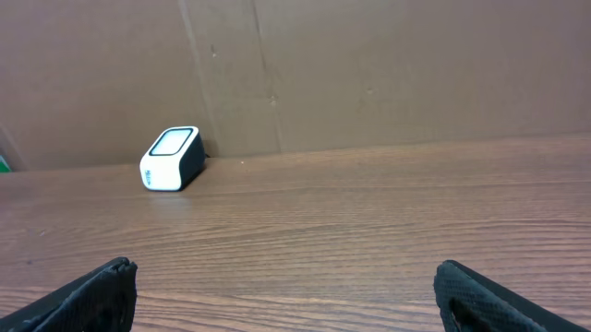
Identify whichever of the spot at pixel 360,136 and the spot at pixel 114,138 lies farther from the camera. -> The spot at pixel 114,138.
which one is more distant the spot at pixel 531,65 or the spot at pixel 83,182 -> The spot at pixel 83,182.
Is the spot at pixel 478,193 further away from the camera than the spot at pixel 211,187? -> No.
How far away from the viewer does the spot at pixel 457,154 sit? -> About 21.3 in.
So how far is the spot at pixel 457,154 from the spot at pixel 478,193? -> About 5.1 in.
